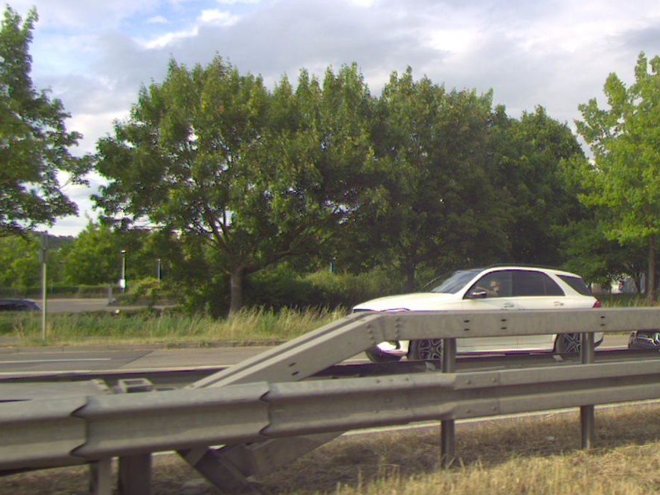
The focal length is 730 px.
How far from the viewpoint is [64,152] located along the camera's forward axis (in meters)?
27.9

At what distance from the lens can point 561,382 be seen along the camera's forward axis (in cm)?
539

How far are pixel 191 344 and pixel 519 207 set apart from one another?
84.0 ft

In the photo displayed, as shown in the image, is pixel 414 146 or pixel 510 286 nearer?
pixel 510 286

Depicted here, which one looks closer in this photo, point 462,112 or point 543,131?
point 462,112

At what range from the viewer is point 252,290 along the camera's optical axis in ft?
115

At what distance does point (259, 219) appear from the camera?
26507mm

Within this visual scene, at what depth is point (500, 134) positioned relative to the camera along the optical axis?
4334 centimetres

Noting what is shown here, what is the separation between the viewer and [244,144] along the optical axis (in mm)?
24482

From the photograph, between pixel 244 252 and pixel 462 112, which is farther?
pixel 462 112

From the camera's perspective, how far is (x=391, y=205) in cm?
2646

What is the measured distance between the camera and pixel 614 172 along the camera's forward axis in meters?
32.6

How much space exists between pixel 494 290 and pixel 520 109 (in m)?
40.8

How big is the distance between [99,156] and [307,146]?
396 inches

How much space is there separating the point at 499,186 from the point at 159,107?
20.7m

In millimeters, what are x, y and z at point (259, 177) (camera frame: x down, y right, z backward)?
(-2262, -2291, -25139)

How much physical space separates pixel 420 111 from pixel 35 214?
16468 millimetres

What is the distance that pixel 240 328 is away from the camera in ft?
71.1

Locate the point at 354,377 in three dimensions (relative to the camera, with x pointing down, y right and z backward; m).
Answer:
(0.90, 0.19, -5.29)

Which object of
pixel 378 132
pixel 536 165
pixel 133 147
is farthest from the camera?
pixel 536 165

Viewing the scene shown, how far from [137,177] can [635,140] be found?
76.9ft

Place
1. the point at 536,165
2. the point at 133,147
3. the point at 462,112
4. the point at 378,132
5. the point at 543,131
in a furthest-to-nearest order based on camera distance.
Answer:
the point at 543,131
the point at 536,165
the point at 462,112
the point at 378,132
the point at 133,147

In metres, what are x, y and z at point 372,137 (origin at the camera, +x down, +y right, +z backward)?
(-4.53, 1.90, -31.26)
